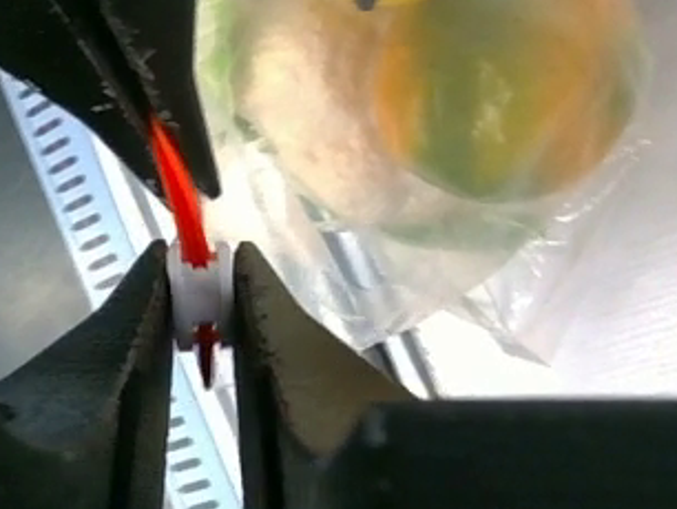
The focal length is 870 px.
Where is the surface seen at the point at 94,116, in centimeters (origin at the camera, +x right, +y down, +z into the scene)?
(-3.9, -2.2, 13.5)

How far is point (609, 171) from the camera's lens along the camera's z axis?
0.36m

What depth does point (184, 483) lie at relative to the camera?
45.4cm

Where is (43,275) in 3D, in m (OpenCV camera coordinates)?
(-0.161, 0.012, 0.458)

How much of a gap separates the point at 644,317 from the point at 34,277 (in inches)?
11.83

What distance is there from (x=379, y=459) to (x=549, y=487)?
11 mm

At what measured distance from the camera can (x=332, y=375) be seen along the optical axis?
8.8 centimetres

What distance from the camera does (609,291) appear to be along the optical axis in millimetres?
369

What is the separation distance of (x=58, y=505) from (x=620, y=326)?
1.126ft

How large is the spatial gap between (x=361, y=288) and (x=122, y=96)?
255 mm

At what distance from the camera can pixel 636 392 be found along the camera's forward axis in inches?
14.75

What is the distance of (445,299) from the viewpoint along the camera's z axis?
37.9cm

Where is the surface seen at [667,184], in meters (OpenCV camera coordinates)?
(0.125, -0.028, 0.354)

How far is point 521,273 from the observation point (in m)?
0.38

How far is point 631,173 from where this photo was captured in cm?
35.7

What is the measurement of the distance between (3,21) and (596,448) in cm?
9.5

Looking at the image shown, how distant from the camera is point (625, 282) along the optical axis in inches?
14.43
